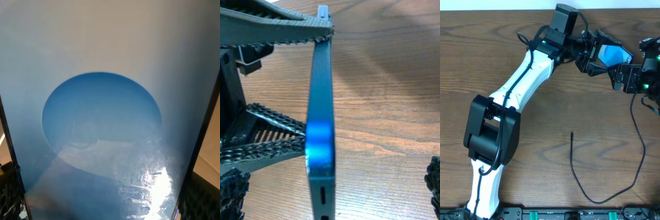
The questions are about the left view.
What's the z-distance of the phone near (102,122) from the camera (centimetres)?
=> 7.3 cm or so.
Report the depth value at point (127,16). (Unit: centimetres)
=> Point (127,16) sits about 5.7 cm away.
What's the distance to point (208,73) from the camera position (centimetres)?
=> About 6.4 cm.
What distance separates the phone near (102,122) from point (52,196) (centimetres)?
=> Best guess: 4.5 cm.
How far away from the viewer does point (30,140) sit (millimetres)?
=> About 76 mm from the camera.
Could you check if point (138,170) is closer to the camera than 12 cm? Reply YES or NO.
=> YES
